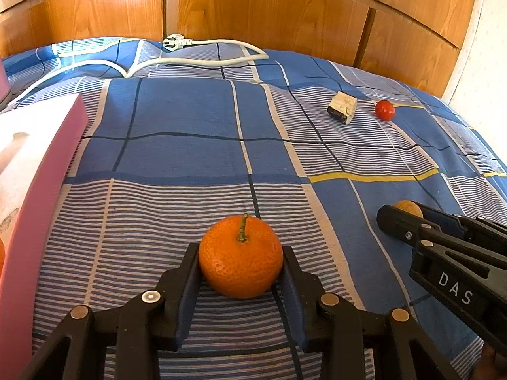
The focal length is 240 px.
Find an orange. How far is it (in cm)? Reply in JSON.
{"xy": [240, 256], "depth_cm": 9.3}
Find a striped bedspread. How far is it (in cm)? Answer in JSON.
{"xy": [180, 149], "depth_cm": 17.6}
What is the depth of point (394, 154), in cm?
21.4
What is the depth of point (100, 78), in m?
0.211
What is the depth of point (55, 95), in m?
0.198
